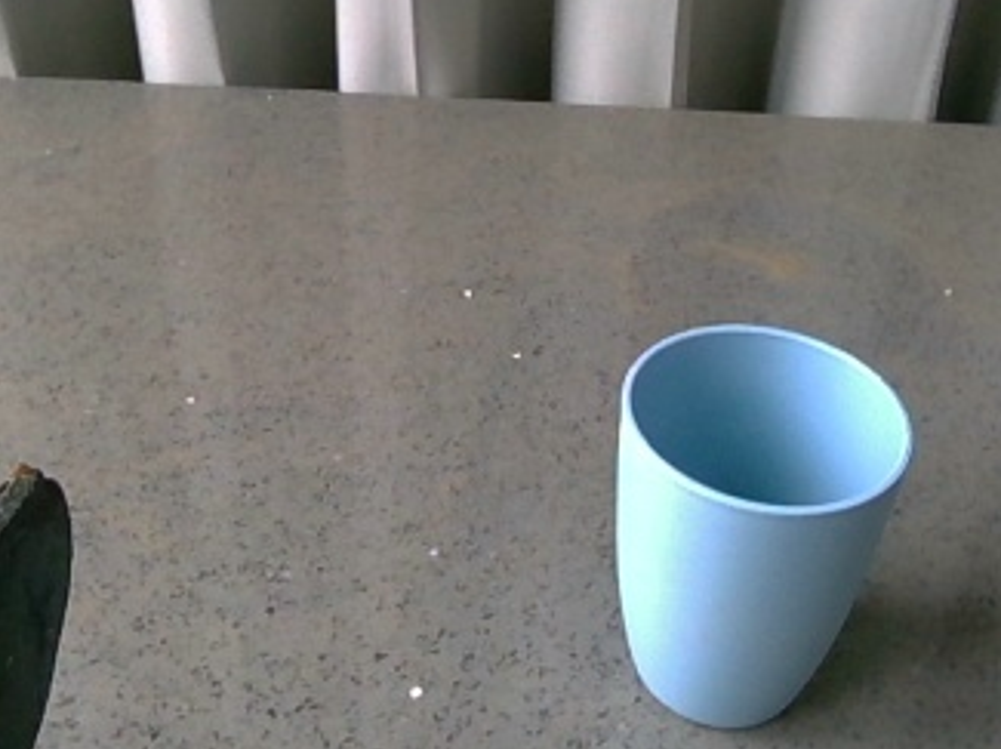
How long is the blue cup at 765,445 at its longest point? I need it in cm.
11.6 cm
